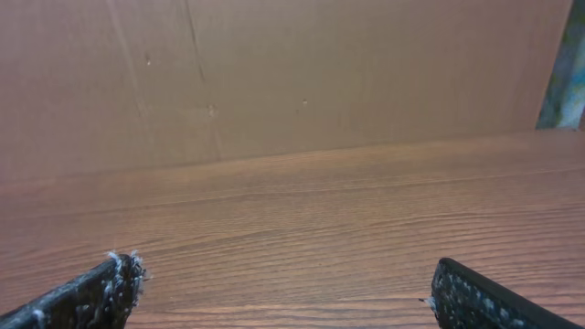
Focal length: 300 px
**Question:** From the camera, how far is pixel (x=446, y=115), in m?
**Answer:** 0.612 m

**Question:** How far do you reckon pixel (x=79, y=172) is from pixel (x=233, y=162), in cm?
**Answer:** 36.4 cm

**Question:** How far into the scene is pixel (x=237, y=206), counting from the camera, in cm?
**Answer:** 47.5 cm

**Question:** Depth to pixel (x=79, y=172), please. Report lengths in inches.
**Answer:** 26.5 in

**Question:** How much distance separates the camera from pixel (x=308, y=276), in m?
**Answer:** 0.329 m

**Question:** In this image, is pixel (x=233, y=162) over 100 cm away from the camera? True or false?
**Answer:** false

